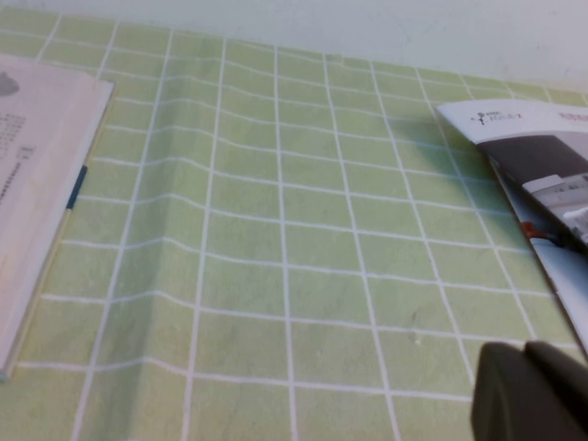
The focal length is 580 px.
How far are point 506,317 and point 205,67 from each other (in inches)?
12.66

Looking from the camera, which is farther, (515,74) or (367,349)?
(515,74)

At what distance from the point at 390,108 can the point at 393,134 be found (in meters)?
0.042

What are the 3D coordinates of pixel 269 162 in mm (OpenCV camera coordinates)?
(-18, -43, 427)

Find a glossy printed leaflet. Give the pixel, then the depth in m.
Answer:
(550,188), 0.425 m

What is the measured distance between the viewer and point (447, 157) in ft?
1.578

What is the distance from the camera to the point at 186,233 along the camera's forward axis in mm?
357

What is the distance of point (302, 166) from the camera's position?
0.433 meters

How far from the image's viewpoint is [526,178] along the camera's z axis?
431 mm

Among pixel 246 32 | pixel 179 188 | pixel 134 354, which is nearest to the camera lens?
pixel 134 354

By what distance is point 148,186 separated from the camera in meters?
0.381

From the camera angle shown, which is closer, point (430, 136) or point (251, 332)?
point (251, 332)

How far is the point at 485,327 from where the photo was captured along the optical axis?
0.350m

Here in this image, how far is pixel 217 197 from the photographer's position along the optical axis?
0.387m

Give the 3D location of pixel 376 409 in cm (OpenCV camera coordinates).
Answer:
(4.2, 9.6, 29.3)

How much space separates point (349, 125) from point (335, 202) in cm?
10.6

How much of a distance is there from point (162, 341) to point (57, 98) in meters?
0.222

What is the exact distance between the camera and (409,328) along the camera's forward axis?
1.106 feet
